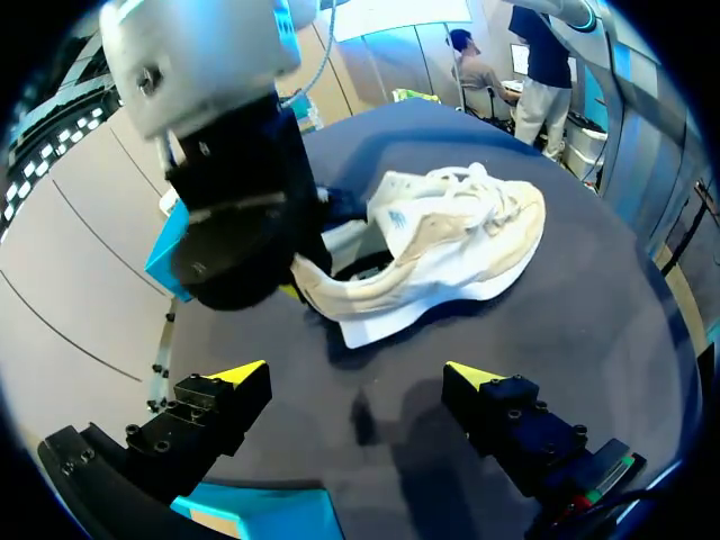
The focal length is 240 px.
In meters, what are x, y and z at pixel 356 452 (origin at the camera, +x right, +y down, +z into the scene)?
(-0.002, 0.197, 0.212)

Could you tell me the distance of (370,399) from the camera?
0.803ft

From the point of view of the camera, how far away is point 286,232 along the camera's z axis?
108mm

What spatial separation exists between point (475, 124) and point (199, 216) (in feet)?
2.395

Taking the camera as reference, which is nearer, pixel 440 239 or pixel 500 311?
pixel 440 239

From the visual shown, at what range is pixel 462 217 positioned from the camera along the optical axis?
18.6cm

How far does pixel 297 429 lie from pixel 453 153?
1.974 ft

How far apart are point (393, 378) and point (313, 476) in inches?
6.26

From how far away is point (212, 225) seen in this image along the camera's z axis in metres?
0.109

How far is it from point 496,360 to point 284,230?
0.829 feet

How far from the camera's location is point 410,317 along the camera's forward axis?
0.754ft

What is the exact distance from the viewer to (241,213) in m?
0.109

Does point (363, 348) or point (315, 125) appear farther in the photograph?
point (315, 125)

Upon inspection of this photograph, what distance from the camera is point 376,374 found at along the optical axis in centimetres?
26.1

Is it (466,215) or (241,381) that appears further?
(466,215)

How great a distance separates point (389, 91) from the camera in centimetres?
158.3

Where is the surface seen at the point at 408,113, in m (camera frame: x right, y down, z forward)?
(0.183, -0.582, 0.694)

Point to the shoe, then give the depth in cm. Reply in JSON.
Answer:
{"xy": [451, 243], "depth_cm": 19.0}
